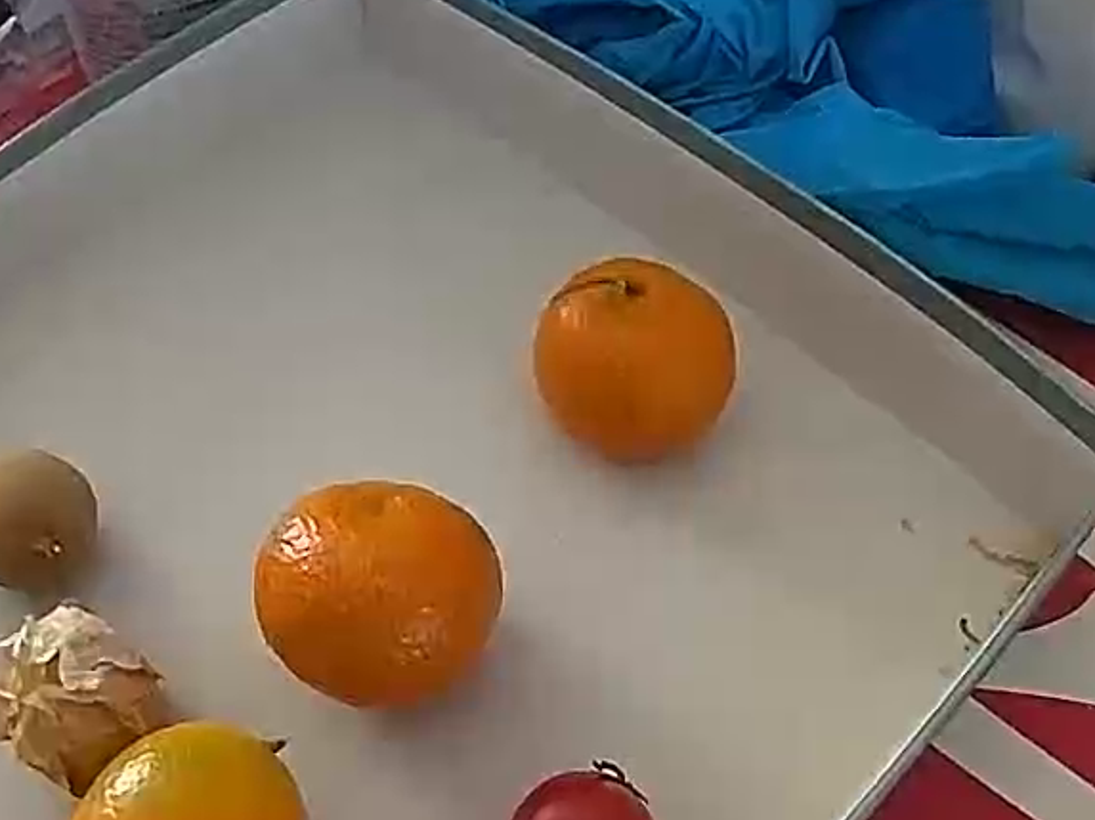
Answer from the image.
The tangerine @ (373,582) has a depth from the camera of 17.0cm.
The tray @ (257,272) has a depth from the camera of 23.7cm.
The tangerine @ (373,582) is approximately 3.8cm in width.
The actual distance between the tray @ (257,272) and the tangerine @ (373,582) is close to 10.1cm.
